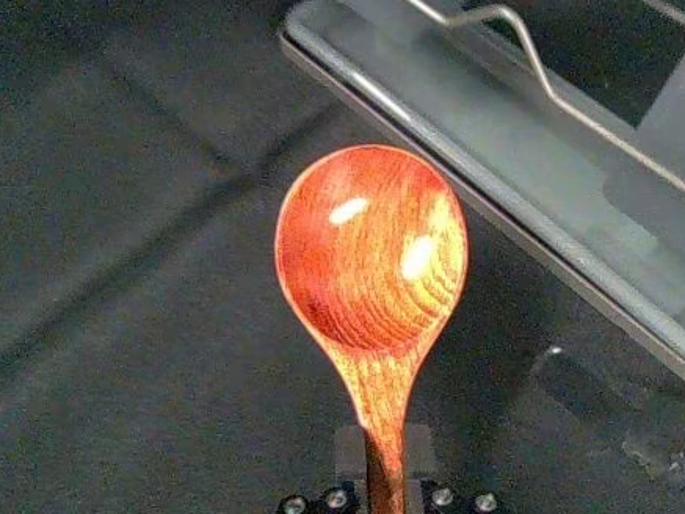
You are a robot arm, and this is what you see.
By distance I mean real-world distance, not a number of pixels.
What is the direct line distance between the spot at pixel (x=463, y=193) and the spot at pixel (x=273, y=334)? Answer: 9.9 centimetres
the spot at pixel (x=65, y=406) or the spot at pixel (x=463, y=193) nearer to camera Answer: The spot at pixel (x=65, y=406)
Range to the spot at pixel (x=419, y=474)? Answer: 14.6 centimetres
